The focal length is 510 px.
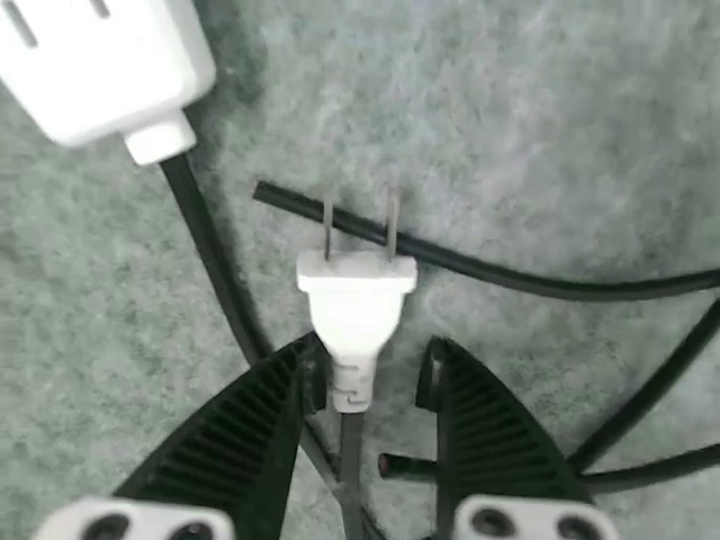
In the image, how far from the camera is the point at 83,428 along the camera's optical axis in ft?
0.43

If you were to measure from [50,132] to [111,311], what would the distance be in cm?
4.6

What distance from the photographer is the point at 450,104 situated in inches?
3.94

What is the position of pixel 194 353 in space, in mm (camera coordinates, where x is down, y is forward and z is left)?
(20, 122, 42)

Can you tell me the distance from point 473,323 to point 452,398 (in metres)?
0.03

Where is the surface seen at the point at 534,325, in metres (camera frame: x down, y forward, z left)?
(0.013, 0.123, -0.040)

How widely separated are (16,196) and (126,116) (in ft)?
0.13

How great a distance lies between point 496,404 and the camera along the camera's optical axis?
0.10 m

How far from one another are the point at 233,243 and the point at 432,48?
5.7 centimetres

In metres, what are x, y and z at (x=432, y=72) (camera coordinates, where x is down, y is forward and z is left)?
(-0.038, 0.098, -0.012)

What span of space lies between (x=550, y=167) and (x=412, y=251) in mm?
34

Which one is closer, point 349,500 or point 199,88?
point 199,88

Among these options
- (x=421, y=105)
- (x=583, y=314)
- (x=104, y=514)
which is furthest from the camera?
(x=583, y=314)

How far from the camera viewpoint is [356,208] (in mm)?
109

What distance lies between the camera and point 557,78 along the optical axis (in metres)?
0.10

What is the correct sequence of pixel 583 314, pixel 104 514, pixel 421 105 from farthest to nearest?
pixel 583 314 > pixel 421 105 > pixel 104 514

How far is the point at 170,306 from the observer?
11.7cm

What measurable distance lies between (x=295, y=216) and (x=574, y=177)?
0.196ft

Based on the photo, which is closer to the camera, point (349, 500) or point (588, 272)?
point (588, 272)

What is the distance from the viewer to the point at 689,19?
95 millimetres

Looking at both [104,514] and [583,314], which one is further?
[583,314]

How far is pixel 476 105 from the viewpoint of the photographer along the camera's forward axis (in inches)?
3.95

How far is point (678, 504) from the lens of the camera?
15.1 centimetres
